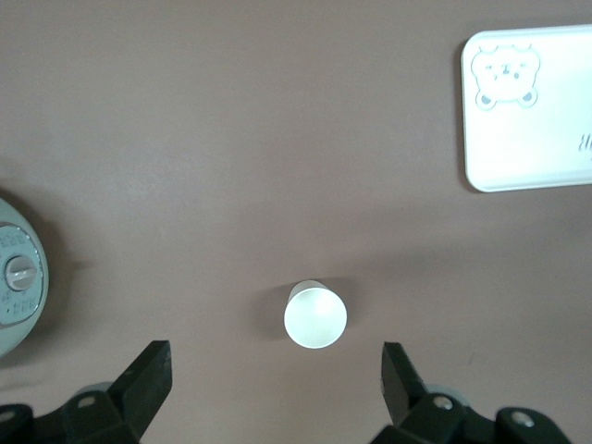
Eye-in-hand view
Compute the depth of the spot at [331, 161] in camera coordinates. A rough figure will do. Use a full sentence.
The camera sees the spot at [331, 161] at a depth of 506 millimeters.
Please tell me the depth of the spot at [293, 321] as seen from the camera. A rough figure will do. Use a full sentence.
The depth of the spot at [293, 321] is 440 millimeters.
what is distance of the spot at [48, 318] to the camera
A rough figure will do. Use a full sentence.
In this image, the depth of the spot at [48, 318] is roughly 501 millimeters.
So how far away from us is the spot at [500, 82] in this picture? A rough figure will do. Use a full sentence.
From where the picture was taken, the spot at [500, 82] is about 509 millimeters away.
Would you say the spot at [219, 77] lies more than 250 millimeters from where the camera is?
Yep
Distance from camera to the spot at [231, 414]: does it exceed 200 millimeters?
Yep
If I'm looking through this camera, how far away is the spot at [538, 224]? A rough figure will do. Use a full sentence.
From where the picture was taken, the spot at [538, 224] is about 534 millimeters away.
